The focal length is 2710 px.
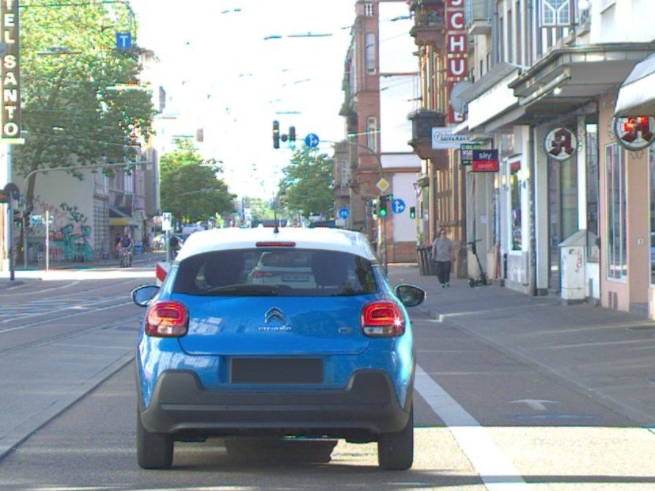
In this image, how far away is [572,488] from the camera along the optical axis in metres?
15.9

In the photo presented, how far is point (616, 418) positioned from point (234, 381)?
21.2ft

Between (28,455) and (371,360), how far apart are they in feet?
10.3

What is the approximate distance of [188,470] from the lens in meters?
16.2

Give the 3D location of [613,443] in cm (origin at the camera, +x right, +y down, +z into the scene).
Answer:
(200, 138, 1890)

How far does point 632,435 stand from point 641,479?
304 centimetres

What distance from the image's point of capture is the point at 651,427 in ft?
66.6

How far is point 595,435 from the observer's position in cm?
1945

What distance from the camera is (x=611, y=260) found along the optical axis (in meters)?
48.5

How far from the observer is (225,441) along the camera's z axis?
16079 mm

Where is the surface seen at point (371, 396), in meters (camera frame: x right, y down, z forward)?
(0.25, 0.87, 15.67)

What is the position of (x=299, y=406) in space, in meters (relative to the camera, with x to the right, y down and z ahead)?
(-0.16, 0.92, 15.57)

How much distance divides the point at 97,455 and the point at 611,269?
102 feet

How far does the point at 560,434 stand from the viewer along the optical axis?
1942 centimetres

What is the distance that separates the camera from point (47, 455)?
18055 mm

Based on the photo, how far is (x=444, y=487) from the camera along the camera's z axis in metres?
15.9
